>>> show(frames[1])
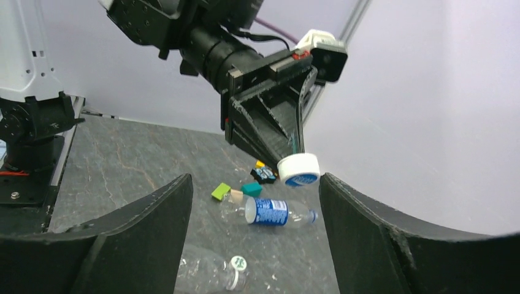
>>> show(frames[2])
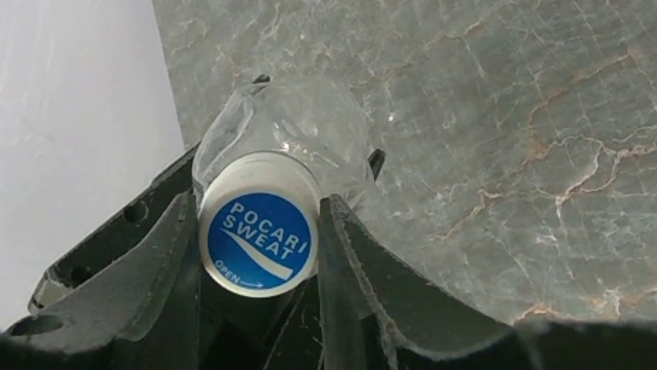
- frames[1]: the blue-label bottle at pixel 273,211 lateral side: right
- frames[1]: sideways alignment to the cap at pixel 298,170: 30 mm to the right
